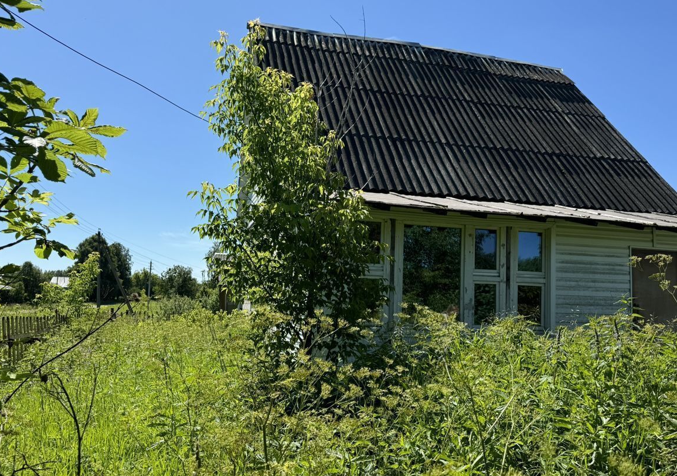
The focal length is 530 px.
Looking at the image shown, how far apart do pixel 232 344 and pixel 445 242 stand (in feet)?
20.5

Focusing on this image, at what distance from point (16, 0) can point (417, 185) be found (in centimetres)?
813

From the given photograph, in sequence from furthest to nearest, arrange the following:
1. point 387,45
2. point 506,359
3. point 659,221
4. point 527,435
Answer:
1. point 387,45
2. point 659,221
3. point 506,359
4. point 527,435

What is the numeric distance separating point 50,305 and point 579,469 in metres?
15.6

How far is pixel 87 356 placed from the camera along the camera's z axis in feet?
18.8

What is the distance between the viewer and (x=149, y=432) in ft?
13.3

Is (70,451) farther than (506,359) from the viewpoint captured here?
No

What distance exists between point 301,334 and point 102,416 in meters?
2.37

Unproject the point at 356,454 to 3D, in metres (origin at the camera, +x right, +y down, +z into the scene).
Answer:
(0.12, 1.43, 3.48)

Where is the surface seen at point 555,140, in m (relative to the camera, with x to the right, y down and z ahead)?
(4.92, -2.21, 12.04)

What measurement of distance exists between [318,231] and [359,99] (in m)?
6.43

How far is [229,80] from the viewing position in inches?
243

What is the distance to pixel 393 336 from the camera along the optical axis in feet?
22.1

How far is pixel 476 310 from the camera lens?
889 centimetres

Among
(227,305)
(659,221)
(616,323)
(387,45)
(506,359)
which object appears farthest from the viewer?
(227,305)

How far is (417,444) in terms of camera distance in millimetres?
3412

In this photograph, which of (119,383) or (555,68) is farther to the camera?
(555,68)

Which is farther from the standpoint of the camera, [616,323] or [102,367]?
[102,367]

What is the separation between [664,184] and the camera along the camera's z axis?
37.9 ft

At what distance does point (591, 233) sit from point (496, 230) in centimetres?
188

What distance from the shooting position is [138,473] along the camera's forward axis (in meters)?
3.01

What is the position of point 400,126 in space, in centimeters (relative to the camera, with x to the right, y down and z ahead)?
(127, -230, 1096)

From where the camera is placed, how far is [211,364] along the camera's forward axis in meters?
5.97
